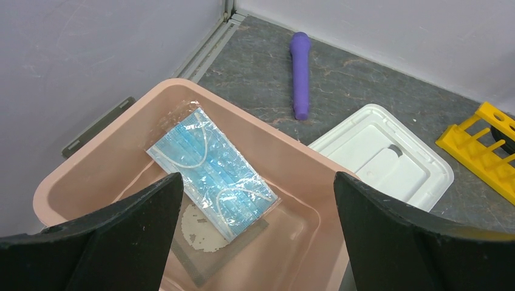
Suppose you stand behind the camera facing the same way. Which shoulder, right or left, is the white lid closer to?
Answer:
Right.
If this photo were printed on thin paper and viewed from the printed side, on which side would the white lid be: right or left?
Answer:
Right.
